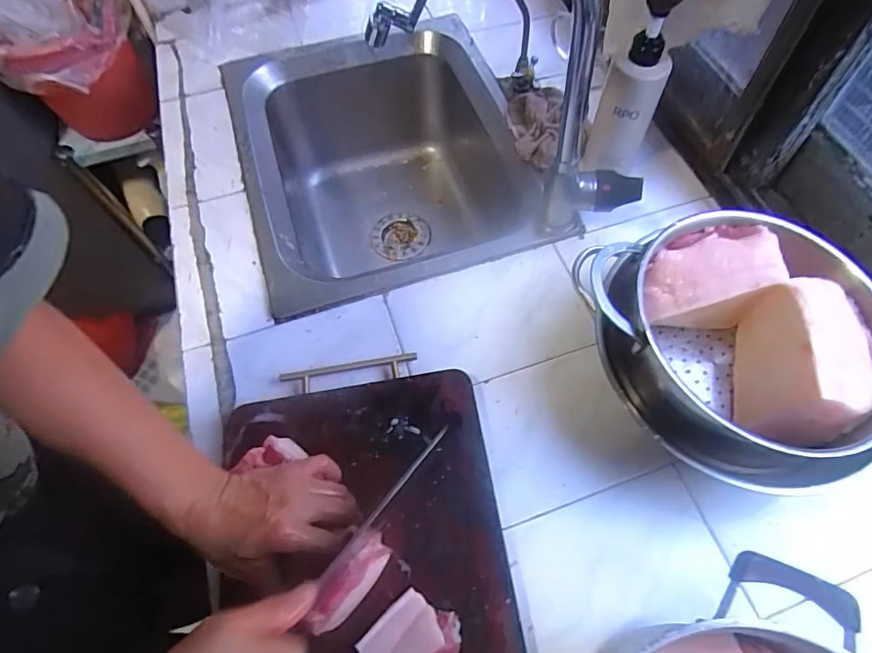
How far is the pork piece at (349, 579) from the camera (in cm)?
41.3
